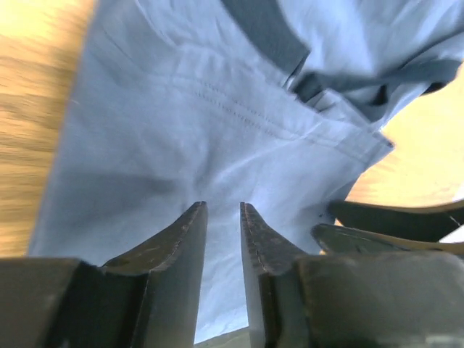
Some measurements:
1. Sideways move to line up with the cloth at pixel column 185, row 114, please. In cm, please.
left: 2 cm
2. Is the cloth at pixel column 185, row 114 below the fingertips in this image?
no
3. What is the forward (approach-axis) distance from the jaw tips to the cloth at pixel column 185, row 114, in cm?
5 cm
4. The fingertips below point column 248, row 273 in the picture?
no
